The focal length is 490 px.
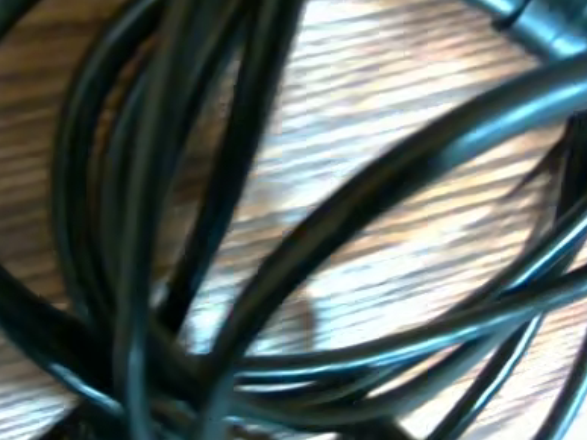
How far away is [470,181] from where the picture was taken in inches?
3.89

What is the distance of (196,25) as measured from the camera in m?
0.063

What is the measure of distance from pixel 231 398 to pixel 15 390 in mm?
41

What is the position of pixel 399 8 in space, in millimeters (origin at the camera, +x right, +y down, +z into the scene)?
(16, -33, 81)

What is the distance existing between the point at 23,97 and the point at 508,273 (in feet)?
0.280

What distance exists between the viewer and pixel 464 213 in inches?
4.01

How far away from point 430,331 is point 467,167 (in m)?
0.032

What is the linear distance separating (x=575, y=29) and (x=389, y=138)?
30 mm

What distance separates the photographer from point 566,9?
7.7 cm

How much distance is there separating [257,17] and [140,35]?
0.016 m

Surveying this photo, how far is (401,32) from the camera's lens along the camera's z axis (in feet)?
0.270

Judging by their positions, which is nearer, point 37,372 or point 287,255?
point 287,255

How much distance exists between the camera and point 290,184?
0.087 m

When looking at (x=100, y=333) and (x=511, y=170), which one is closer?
(x=100, y=333)

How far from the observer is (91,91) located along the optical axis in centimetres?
6.8

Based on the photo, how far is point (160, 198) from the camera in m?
0.065

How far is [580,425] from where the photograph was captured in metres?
0.148

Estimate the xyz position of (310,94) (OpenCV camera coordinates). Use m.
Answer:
(0.002, -0.020, 0.081)

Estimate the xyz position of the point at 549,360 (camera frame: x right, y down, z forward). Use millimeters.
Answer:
(64, 35, 130)

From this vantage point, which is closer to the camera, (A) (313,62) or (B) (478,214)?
(A) (313,62)

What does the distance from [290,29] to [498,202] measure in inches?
2.28
